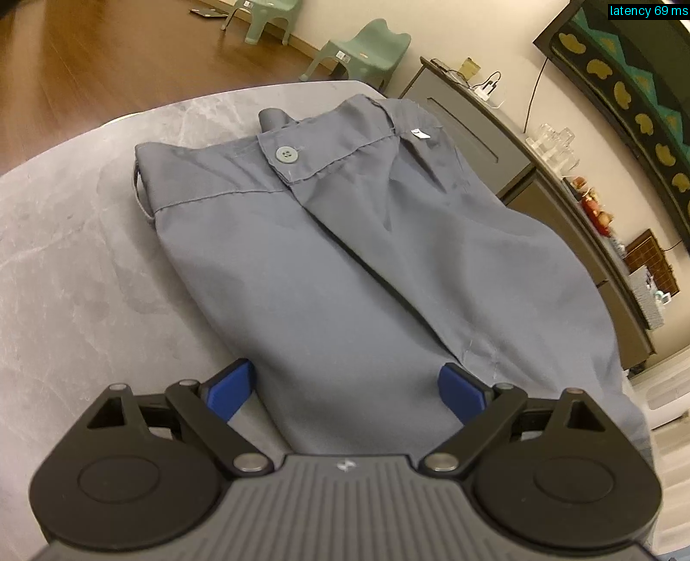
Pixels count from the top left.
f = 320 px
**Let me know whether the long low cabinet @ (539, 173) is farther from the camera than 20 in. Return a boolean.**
True

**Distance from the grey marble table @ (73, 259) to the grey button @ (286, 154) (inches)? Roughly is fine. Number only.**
6

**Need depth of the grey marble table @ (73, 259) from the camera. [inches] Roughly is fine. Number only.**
5

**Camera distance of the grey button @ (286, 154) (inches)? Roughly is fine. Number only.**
8

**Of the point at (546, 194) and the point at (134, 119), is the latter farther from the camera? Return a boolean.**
False

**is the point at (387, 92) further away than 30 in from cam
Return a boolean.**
True

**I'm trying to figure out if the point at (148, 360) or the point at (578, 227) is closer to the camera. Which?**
point at (148, 360)

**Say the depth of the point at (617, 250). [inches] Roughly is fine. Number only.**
48

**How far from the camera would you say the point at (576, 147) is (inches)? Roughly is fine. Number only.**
48

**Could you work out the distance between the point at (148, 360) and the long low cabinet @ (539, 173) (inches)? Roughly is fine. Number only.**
57

